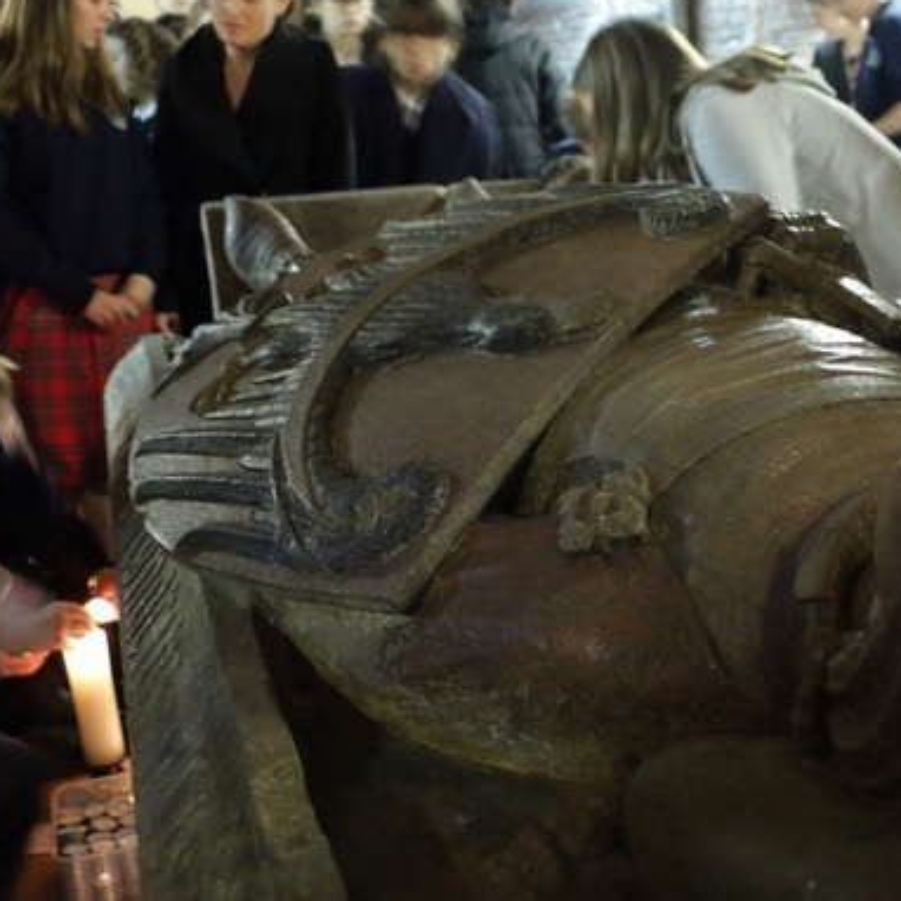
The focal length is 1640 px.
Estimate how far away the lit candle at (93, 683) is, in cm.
300.6
